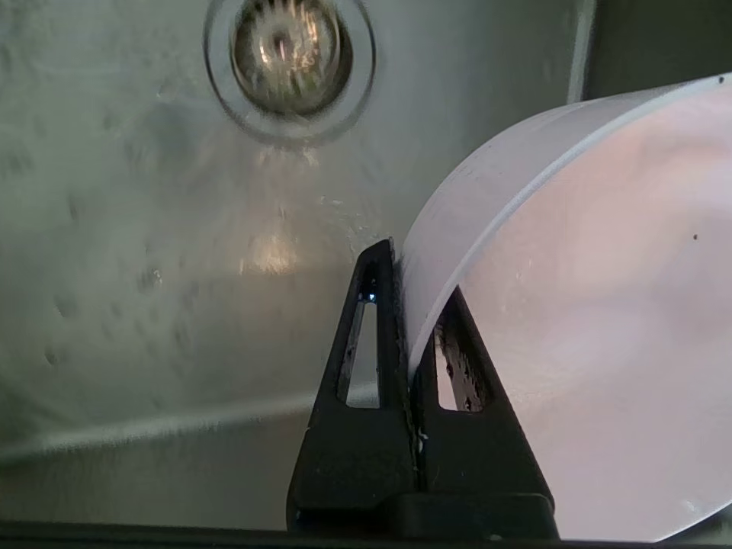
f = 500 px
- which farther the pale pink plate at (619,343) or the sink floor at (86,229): sink floor
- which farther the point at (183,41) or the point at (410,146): point at (410,146)
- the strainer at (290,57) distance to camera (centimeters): 33
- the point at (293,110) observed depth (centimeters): 34
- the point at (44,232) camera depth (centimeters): 31
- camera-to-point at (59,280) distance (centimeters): 32
